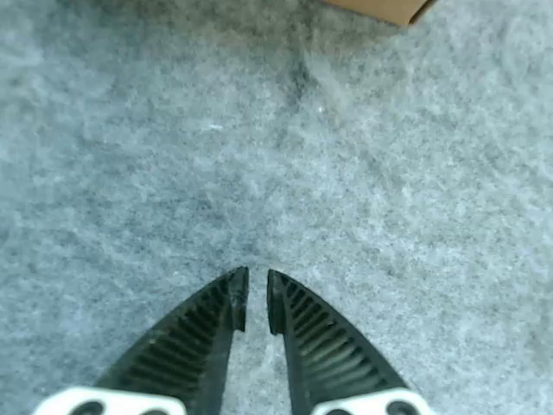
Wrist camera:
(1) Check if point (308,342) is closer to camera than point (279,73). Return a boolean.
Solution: true
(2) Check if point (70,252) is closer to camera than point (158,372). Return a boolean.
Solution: false
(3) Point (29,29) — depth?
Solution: approx. 12.5cm
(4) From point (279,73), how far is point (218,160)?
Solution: approx. 3.8cm
